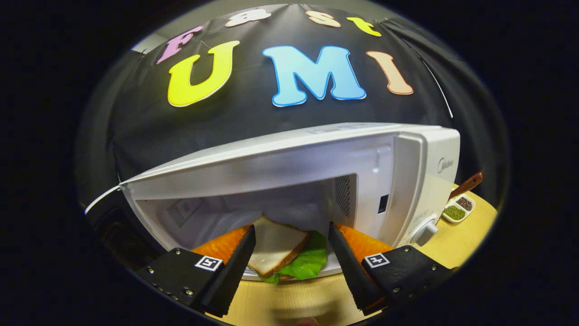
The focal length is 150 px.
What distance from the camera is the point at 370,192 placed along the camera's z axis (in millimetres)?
110

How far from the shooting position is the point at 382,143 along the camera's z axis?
0.094 m

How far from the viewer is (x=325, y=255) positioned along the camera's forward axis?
173mm

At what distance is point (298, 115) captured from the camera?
417mm

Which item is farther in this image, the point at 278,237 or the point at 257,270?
the point at 278,237

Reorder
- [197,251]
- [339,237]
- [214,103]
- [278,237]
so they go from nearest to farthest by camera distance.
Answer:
[197,251]
[339,237]
[278,237]
[214,103]

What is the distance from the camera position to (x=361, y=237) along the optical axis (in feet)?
0.344

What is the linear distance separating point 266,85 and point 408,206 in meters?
0.479

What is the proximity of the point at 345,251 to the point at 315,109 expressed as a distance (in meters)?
0.429

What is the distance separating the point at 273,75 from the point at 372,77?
1.252 ft

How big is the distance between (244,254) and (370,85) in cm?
63.1

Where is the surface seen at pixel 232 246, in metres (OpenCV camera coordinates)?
(-0.049, 0.075, 0.096)

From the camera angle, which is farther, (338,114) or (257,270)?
(338,114)

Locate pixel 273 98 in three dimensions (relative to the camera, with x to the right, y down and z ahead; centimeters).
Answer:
(-5.4, -23.7, 40.1)

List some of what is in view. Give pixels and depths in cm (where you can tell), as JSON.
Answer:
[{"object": "sandwich", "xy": [285, 253], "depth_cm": 17.2}, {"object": "microwave", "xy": [407, 167]}]

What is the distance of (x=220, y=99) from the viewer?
38.1 cm

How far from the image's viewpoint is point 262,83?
0.387 meters

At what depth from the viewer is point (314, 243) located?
19.6cm
